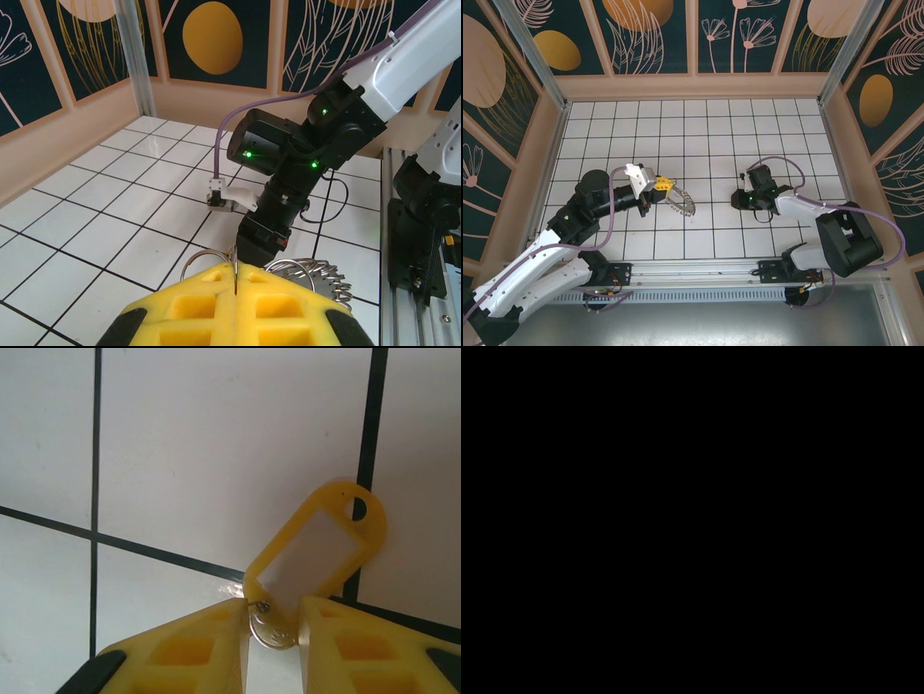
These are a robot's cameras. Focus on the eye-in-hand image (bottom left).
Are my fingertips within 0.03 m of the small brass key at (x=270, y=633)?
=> yes
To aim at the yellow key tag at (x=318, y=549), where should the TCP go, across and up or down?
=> right: 0.012 m, up: 0.015 m
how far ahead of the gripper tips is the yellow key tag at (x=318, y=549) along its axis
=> 0.009 m
